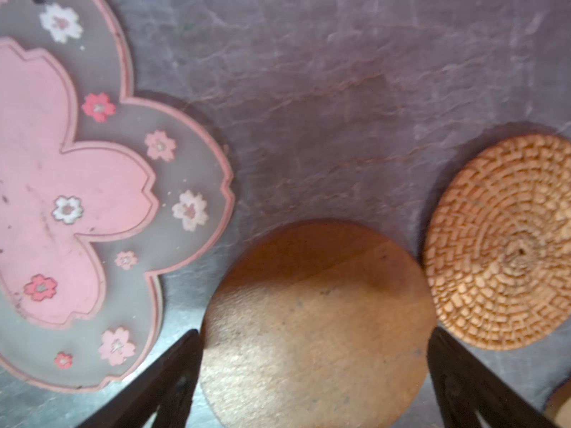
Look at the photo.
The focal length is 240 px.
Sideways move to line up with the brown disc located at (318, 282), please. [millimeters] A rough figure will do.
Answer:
right by 2 mm
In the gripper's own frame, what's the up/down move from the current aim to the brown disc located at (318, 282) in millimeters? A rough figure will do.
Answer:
up by 15 mm
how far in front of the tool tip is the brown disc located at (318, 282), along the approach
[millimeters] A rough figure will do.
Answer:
17 mm
